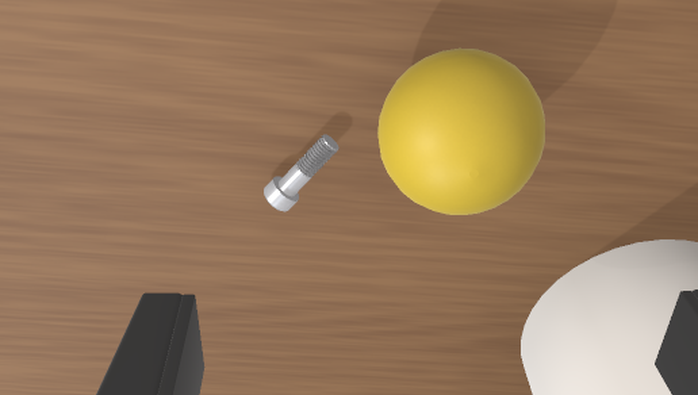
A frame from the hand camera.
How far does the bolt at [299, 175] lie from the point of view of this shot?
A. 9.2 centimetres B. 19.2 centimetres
B
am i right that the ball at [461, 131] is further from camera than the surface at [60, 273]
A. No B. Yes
A
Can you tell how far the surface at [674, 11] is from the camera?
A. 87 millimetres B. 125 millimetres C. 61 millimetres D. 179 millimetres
D
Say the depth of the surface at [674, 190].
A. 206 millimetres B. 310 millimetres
A
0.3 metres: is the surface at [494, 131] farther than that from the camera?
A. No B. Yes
A
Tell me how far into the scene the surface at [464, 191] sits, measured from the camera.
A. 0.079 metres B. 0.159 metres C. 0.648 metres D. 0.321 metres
B
